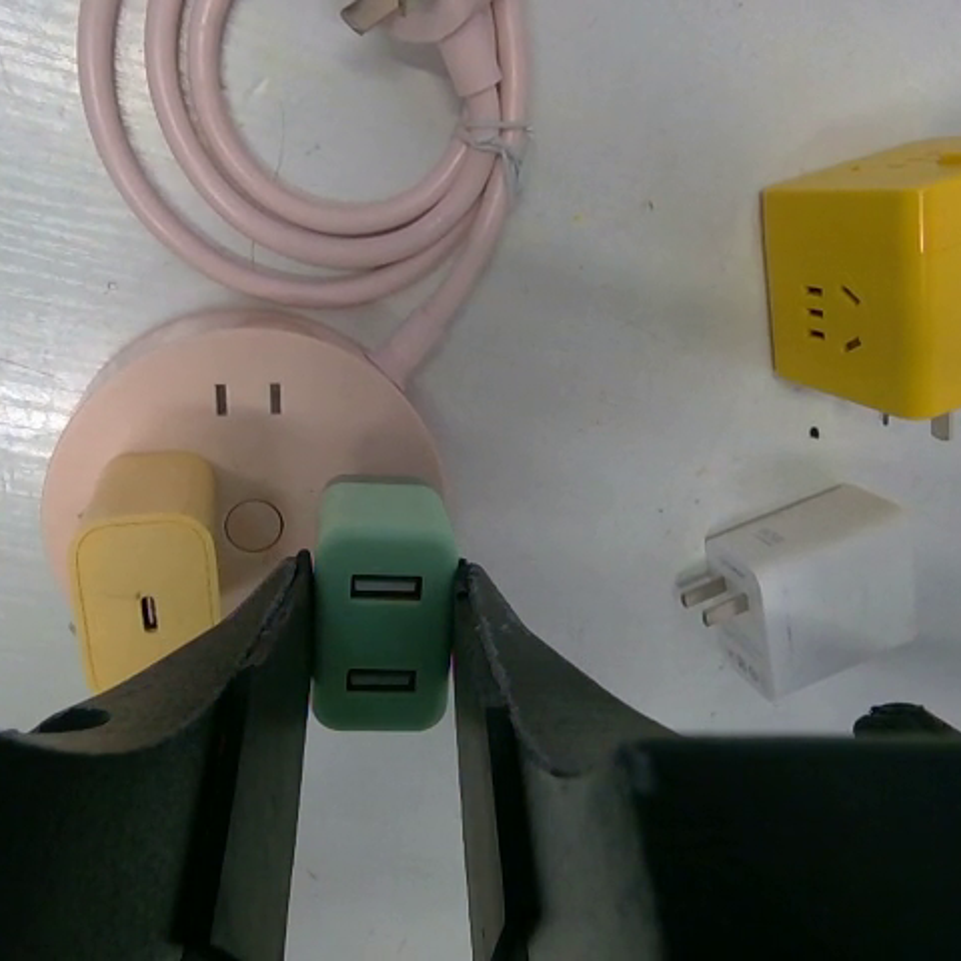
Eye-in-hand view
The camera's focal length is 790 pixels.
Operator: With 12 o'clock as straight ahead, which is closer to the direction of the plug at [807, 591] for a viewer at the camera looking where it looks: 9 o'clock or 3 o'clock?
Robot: 3 o'clock
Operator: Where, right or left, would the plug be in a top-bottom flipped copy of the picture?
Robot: right
